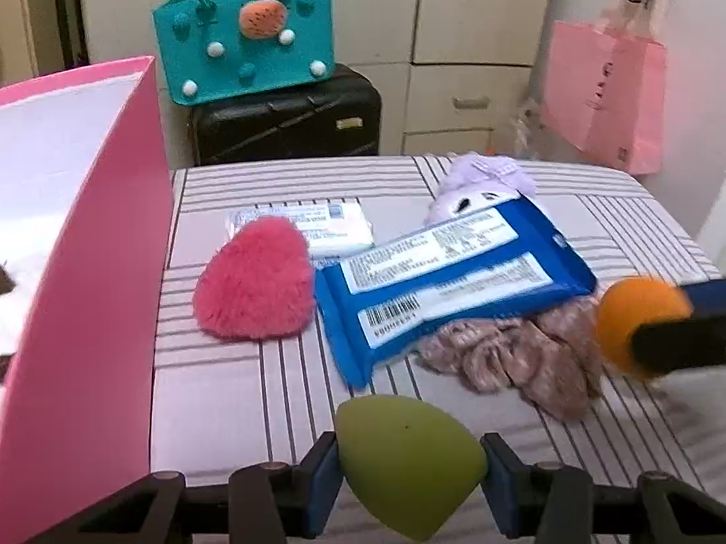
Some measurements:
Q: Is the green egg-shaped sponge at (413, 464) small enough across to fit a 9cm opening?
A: Yes
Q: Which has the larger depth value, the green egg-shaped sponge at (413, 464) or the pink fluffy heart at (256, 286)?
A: pink fluffy heart
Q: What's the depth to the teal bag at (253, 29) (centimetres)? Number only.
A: 63.1
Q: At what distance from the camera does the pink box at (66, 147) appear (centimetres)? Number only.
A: 24.5
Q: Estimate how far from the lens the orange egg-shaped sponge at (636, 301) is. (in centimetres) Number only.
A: 16.2
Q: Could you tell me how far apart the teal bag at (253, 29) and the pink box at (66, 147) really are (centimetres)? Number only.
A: 52.0
